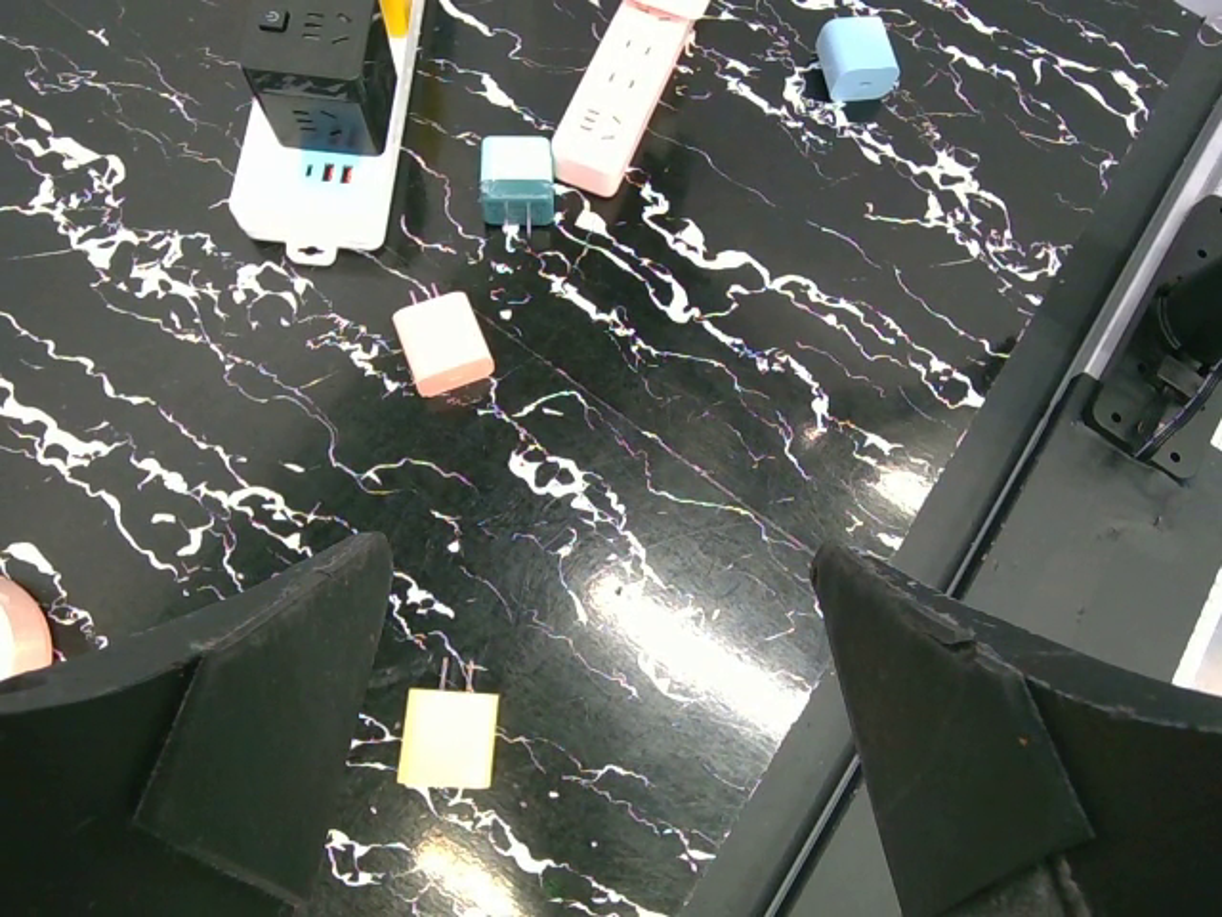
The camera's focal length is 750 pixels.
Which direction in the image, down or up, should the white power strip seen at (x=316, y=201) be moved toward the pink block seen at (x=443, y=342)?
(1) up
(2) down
(2)
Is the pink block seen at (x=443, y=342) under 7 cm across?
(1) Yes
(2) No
(1)
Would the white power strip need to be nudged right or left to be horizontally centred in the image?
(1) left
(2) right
(2)
